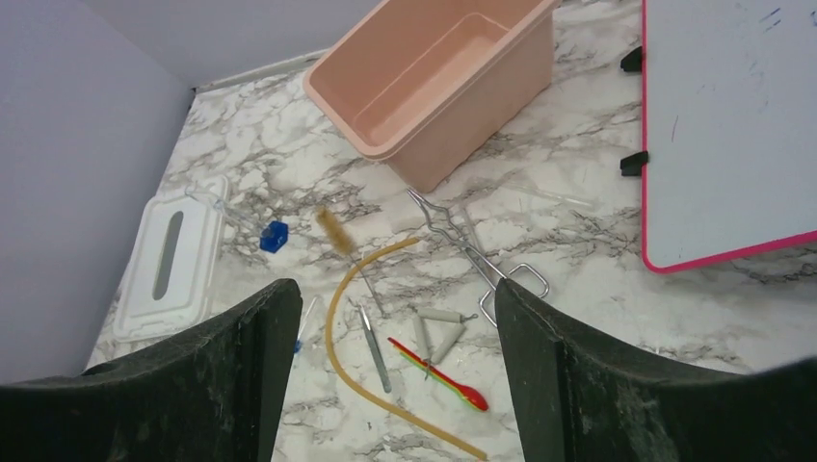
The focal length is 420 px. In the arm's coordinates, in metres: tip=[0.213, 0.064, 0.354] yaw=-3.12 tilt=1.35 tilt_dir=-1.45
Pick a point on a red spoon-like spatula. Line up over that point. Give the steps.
Red spoon-like spatula: at (442, 373)
Going straight down, the gripper lands at: (539, 385)
Gap right in the picture: about -0.106 m
Gap up in the picture: about 0.017 m
Picture right, in the arm's axes = (cos(yaw), sin(yaw)) = (cos(-3.12), sin(-3.12)) = (-1.000, -0.022)
Picture up, in the arm's axes = (-sin(yaw), cos(yaw)) = (0.022, -1.000)
Move = gap right * picture right + gap up * picture up = -0.106 * (-1.000, -0.022) + 0.017 * (0.022, -1.000) = (0.106, -0.015) m
Goal = tip + move = (0.213, 0.064) + (0.106, -0.015) = (0.319, 0.049) m
Distance to move = sqrt(0.106^2 + (-0.015)^2) = 0.107 m
Lined up before moving (within 0.02 m)? 0.107 >= 0.02, so no
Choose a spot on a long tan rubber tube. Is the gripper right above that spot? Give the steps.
Long tan rubber tube: at (329, 322)
Going straight down, the gripper lands at: (539, 385)
Gap right in the picture: about -0.263 m
Gap up in the picture: about 0.092 m
Picture right, in the arm's axes = (cos(yaw), sin(yaw)) = (cos(-3.12), sin(-3.12)) = (-1.000, -0.022)
Picture up, in the arm's axes = (-sin(yaw), cos(yaw)) = (0.022, -1.000)
Move = gap right * picture right + gap up * picture up = -0.263 * (-1.000, -0.022) + 0.092 * (0.022, -1.000) = (0.265, -0.086) m
Goal = tip + move = (0.213, 0.064) + (0.265, -0.086) = (0.478, -0.022) m
Distance to move = sqrt(0.265^2 + (-0.086)^2) = 0.279 m
Lined up (within 0.02 m)? 0.279 >= 0.02, so no
